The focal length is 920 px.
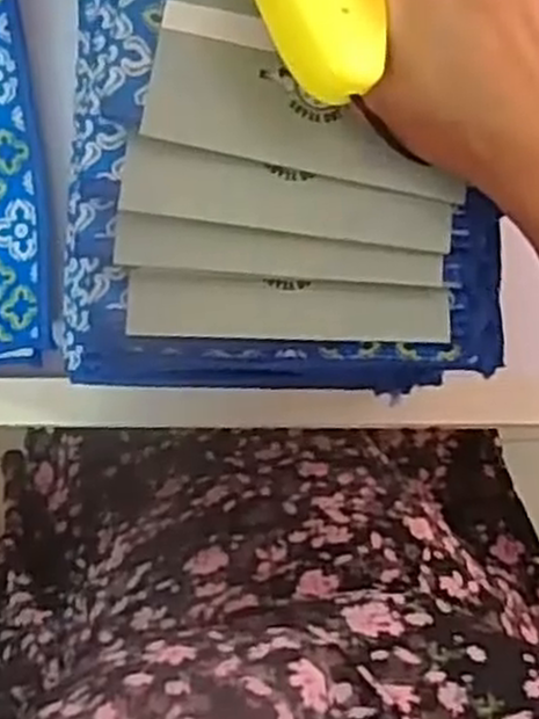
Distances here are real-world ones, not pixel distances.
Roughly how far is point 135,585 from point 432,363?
0.663 feet

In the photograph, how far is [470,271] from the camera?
34.2 cm

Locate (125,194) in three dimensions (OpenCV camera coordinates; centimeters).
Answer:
(-5.2, -6.0, 32.3)

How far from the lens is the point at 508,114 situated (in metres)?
0.290

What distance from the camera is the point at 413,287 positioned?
0.346m

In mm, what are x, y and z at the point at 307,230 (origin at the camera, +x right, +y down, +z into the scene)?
(14, -49, 339)

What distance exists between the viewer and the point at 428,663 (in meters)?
0.306

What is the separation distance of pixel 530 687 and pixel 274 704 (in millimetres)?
79

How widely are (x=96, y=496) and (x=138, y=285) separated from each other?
0.823 ft

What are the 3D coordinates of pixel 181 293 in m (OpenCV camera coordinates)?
(-0.034, -0.026, 0.350)

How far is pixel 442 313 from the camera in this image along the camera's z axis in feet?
1.145

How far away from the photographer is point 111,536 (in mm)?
526

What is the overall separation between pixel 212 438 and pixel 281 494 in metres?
0.075

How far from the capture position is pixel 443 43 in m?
0.285

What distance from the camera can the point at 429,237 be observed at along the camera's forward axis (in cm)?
33.9

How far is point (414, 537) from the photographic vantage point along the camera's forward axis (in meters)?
0.487
